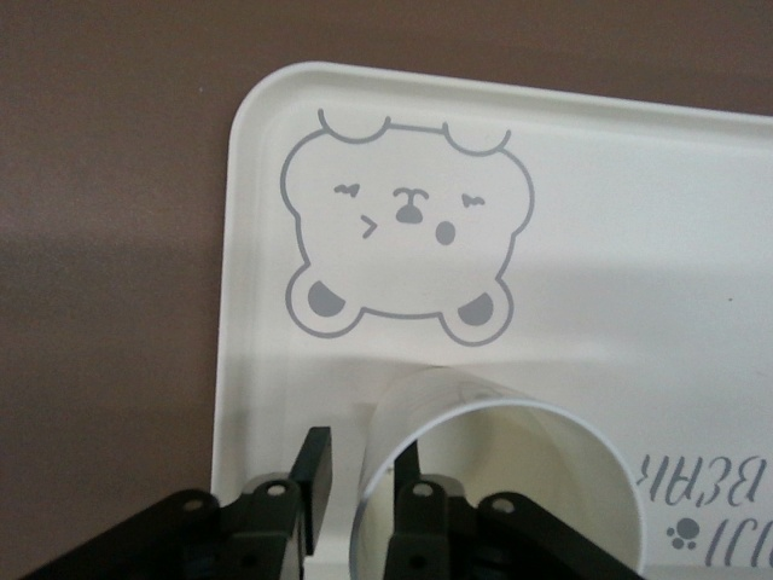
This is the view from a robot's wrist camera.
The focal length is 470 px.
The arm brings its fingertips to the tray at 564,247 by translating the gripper 0.084m right, 0.079m up and 0.041m forward.
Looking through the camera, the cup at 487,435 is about 0.199m away.
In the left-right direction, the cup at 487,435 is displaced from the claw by 0.052m right.
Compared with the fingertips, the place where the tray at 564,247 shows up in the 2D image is higher.
